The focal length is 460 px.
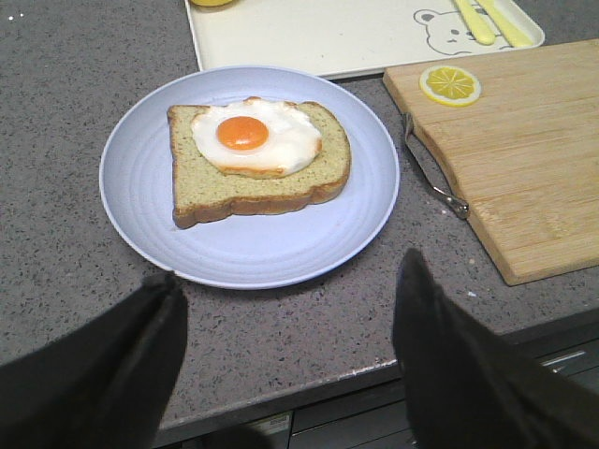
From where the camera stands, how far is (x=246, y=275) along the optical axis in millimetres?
315

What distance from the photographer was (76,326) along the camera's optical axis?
0.967 feet

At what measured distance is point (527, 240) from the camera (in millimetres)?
331

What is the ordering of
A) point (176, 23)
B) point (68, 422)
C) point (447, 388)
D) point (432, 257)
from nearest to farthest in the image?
point (68, 422) → point (447, 388) → point (432, 257) → point (176, 23)

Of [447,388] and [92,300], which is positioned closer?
[447,388]

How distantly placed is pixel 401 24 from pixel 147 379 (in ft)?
1.707

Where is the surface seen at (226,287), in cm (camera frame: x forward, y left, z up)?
(28.7, 4.6, -5.3)

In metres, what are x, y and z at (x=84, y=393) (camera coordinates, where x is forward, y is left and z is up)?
(0.069, 0.032, -0.028)

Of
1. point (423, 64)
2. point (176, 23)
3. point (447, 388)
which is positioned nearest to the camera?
point (447, 388)

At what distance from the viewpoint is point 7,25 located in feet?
1.624

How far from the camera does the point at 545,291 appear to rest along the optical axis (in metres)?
0.326

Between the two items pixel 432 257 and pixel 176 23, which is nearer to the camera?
pixel 432 257

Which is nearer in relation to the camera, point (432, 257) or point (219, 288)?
point (219, 288)

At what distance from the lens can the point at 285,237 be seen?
34.3 cm

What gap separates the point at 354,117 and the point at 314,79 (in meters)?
0.052

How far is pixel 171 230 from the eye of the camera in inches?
13.26

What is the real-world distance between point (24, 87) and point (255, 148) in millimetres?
249

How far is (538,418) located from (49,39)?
21.67 inches

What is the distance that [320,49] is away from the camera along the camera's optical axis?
1.611 feet

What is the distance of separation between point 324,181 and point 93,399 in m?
0.288

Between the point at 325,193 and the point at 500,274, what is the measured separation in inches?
5.48

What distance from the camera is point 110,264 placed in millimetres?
325

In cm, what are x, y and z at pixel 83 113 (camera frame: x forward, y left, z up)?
(41.8, 19.6, 8.1)
